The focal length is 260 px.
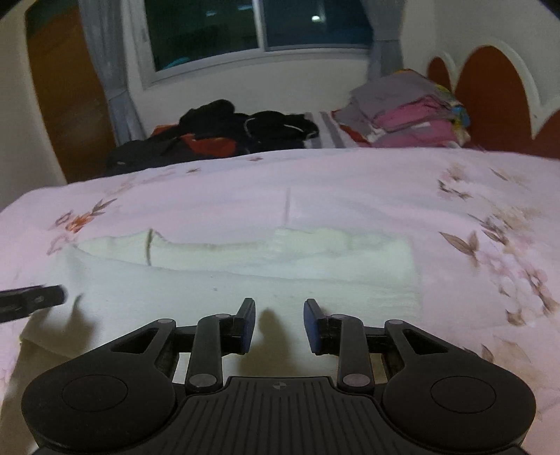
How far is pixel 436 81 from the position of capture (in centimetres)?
120.3

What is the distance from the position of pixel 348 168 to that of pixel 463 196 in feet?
0.551

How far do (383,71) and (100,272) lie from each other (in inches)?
71.79

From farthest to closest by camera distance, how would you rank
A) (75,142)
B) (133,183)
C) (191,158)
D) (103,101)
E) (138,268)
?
(75,142)
(103,101)
(191,158)
(133,183)
(138,268)

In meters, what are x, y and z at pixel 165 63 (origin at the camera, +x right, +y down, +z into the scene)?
(-0.796, -1.278, 1.421)

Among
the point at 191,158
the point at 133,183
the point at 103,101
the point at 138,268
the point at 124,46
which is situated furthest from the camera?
the point at 103,101

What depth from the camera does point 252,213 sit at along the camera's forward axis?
286 millimetres

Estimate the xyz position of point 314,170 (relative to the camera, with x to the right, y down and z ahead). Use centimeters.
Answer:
(5.2, -9.7, 34.4)

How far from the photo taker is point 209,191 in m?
0.335

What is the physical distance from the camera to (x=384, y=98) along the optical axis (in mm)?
1111

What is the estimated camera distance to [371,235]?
9.36 inches

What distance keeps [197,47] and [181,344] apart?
195.5 centimetres

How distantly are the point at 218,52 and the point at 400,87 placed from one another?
119.9cm

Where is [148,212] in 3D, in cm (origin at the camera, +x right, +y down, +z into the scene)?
(-17.1, -3.9, 31.5)

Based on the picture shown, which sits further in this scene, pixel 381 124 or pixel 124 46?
pixel 124 46

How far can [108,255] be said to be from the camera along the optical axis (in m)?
0.258

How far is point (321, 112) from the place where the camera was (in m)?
1.550

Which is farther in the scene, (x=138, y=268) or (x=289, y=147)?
(x=289, y=147)

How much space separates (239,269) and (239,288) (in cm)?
2.3

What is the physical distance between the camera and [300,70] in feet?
4.756

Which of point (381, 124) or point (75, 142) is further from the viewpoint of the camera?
point (75, 142)

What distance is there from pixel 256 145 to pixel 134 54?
53.09 inches

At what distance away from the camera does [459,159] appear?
0.345 metres
